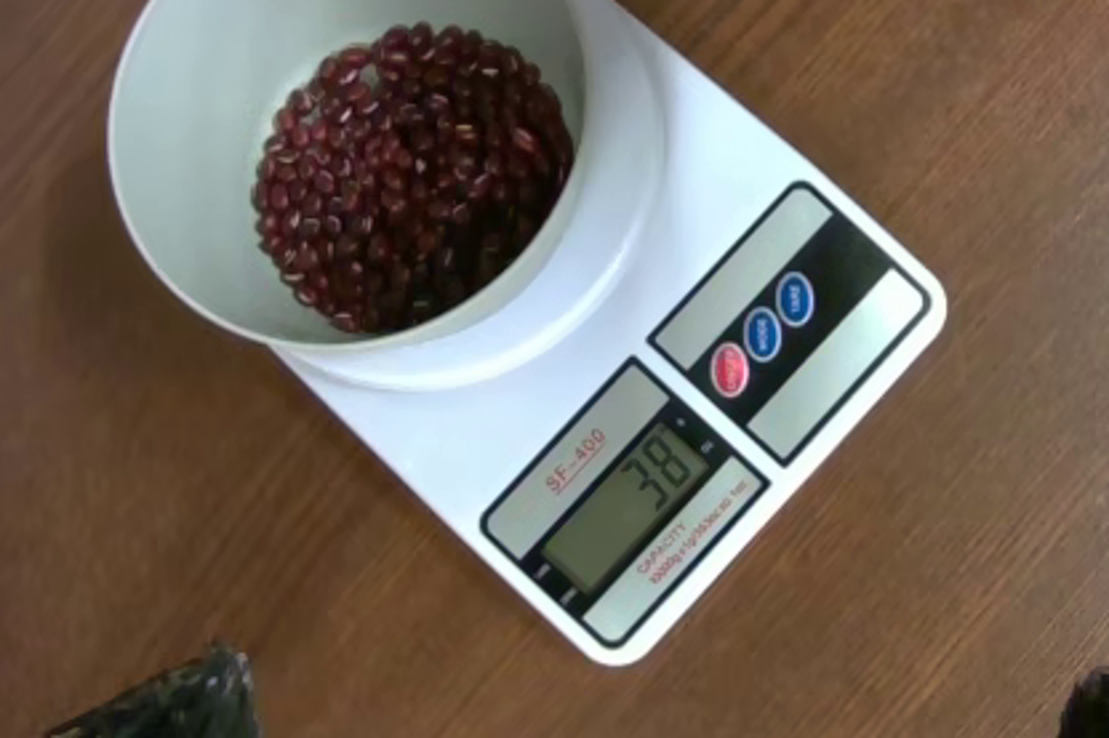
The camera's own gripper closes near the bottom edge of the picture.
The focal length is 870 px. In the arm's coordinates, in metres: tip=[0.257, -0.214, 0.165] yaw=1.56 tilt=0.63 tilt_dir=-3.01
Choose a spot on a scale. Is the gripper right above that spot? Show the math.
Scale: pixel (606, 430)
Where the gripper would land: (726, 614)
Offset right in the picture ~ -0.034 m
Offset up in the picture ~ 0.054 m
Picture right, in the arm's axes = (cos(yaw), sin(yaw)) = (cos(1.56), sin(1.56)) = (0.011, 1.000)
Picture up, in the arm's axes = (-sin(yaw), cos(yaw)) = (-1.000, 0.011)
Move = offset right * picture right + offset up * picture up = -0.034 * (0.011, 1.000) + 0.054 * (-1.000, 0.011) = (-0.054, -0.033) m
New position = tip + move = (0.257, -0.214) + (-0.054, -0.033) = (0.203, -0.247) m
Length of the move = sqrt((-0.054)**2 + (-0.033)**2) = 0.063 m
Lined up (within 0.02 m)? 0.063 >= 0.02, so no
